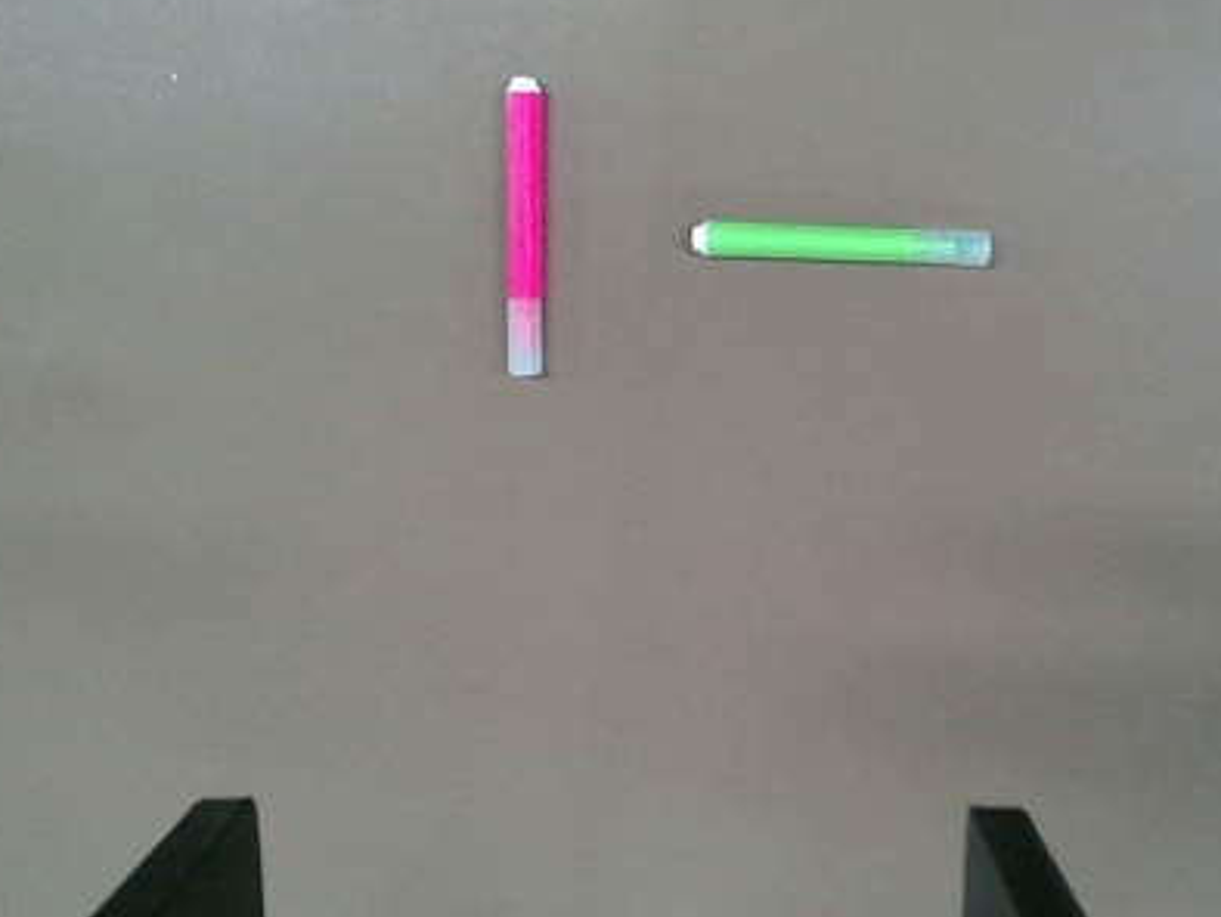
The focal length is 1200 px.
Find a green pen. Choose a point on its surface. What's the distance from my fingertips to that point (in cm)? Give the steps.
Where the fingertips would meet: pixel (626, 838), depth: about 16.4 cm
Green pen: pixel (714, 240), depth: about 53.9 cm
Forward = object depth - fingertip depth = 53.9 - 16.4 = 37.5 cm
Right of the fingertips: about 1.5 cm
Down from the fingertips: about -13.2 cm
Distance = sqrt(forward^2 + right^2 + down^2) = sqrt(37.5^2 + 1.5^2 + (-13.2)^2) = 39.8 cm
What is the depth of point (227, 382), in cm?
56.5
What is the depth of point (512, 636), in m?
0.585
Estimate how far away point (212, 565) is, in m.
0.582
